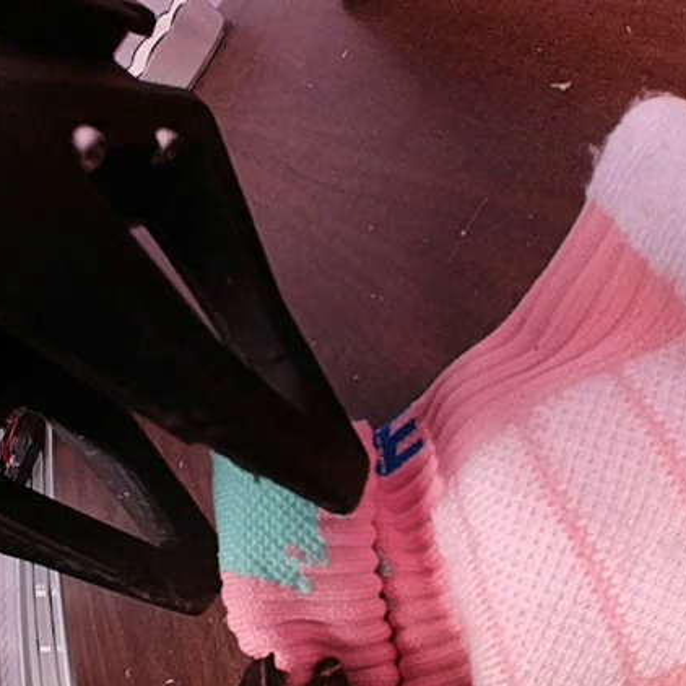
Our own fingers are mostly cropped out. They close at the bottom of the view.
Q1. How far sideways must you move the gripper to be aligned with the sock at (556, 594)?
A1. Right 3.3 cm

